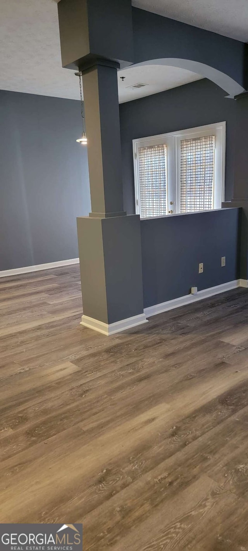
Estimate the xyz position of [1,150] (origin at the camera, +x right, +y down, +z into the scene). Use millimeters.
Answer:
(-1880, -1921, 5793)

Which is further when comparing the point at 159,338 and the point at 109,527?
the point at 159,338

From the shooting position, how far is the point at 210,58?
3.85m

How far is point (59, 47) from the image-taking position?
4.06 m

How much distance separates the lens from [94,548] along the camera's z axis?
1.44 m

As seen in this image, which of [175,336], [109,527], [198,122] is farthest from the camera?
[198,122]

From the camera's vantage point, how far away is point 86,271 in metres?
3.56

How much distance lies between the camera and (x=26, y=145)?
19.8ft

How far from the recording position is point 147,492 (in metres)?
1.67

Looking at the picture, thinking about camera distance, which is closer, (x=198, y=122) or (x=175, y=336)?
(x=175, y=336)

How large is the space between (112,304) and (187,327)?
728mm

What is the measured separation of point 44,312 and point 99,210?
1474 millimetres

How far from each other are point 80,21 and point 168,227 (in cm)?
193

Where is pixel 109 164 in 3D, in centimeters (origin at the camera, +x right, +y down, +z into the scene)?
(-12, -96, 325)

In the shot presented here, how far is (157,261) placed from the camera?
3.86m

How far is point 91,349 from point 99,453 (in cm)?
126

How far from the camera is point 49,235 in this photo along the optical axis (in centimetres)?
653

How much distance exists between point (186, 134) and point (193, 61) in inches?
86.6

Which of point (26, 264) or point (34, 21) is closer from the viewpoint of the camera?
point (34, 21)

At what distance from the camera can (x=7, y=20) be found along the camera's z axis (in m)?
3.39

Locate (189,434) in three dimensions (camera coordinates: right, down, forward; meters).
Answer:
(0.35, 0.86, 2.04)

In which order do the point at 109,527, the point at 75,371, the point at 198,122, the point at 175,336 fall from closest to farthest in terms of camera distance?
1. the point at 109,527
2. the point at 75,371
3. the point at 175,336
4. the point at 198,122

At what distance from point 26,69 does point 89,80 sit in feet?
6.67
